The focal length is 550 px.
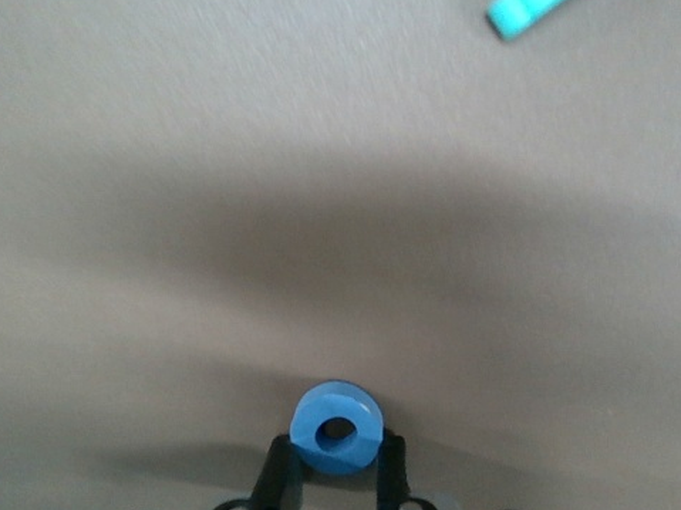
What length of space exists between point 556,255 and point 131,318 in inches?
4.54

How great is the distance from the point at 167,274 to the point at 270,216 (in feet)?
0.10

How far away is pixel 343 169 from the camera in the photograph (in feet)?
0.46

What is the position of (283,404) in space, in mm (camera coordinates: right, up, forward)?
(-16, -42, 156)

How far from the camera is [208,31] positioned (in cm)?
13.2

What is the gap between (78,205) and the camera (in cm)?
14.3

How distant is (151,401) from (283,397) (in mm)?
37

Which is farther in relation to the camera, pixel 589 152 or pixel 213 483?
pixel 213 483

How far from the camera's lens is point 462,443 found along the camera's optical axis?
0.521 feet

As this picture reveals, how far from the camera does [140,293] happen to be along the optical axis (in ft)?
0.49

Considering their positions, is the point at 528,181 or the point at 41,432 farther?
the point at 41,432

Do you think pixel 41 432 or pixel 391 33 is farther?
pixel 41 432

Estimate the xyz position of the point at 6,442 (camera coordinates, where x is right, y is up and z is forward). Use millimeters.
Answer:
(-95, -54, 161)

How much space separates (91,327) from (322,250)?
0.07m

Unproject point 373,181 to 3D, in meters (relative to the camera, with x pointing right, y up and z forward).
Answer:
(0.008, 0.019, 0.140)

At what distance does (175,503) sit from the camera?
16.5cm

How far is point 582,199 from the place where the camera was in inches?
5.52

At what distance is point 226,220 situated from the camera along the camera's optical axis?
0.471 feet

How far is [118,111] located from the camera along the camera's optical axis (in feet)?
0.45

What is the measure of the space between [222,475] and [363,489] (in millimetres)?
42
